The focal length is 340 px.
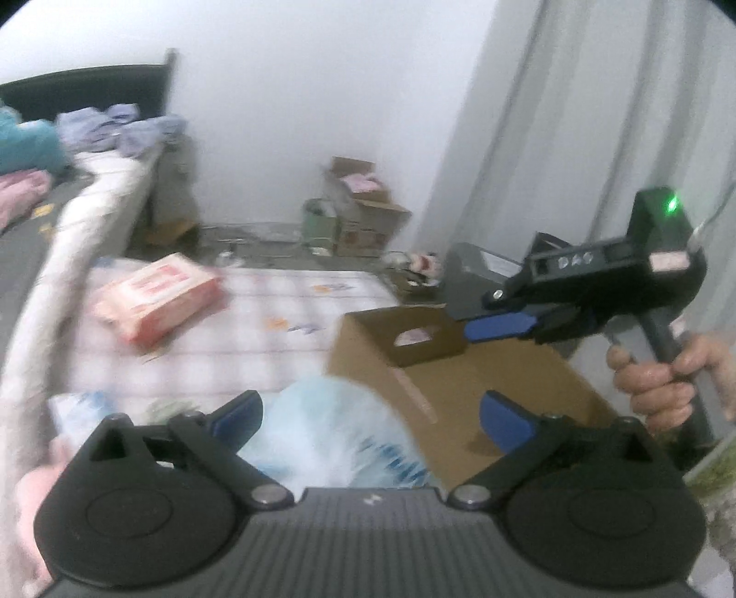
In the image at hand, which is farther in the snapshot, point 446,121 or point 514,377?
point 446,121

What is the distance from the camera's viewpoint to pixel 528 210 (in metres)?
1.423

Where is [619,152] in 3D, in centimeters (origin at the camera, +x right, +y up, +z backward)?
(98.2, 65.4, -99.8)

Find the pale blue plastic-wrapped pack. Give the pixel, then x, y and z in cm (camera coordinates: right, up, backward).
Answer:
(331, 428), at (-3.2, -8.5, -24.7)

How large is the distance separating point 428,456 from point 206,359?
11.84 inches

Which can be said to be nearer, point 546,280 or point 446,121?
point 546,280

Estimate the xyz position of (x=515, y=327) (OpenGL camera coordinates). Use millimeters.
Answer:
(97, -8, -221)

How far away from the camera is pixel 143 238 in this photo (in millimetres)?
1180

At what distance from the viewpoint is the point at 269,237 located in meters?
1.801

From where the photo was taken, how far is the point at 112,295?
36.7 cm

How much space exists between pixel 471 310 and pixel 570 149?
1.431 m

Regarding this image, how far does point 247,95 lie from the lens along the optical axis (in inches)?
55.40

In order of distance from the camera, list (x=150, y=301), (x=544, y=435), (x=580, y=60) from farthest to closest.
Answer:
(x=580, y=60) > (x=150, y=301) > (x=544, y=435)

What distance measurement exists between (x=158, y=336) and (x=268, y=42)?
1.687 meters

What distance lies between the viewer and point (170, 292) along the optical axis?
0.410 meters

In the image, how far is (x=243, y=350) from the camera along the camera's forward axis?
437mm

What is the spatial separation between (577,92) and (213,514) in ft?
5.662

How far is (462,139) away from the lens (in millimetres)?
1441
